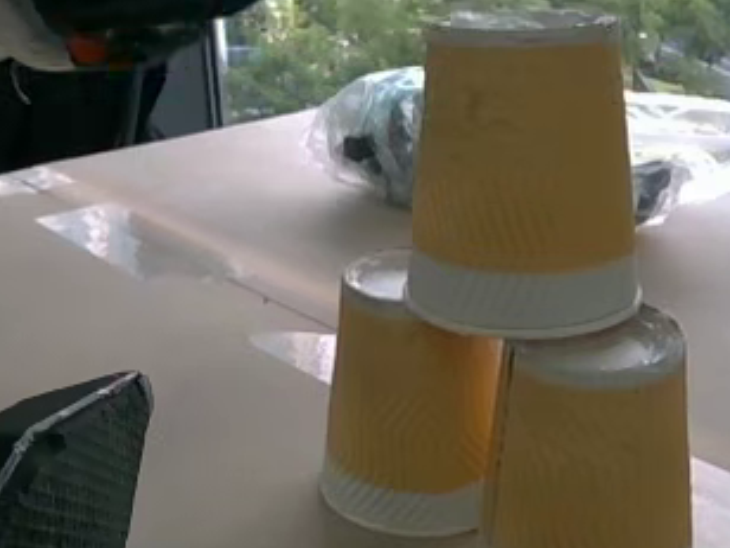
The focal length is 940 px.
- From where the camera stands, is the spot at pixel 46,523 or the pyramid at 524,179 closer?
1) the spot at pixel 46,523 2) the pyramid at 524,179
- 1
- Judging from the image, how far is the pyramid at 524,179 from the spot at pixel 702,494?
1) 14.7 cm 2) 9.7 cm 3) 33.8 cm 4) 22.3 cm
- 1
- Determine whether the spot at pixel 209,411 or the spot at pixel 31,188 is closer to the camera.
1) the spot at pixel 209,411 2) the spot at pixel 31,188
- 1
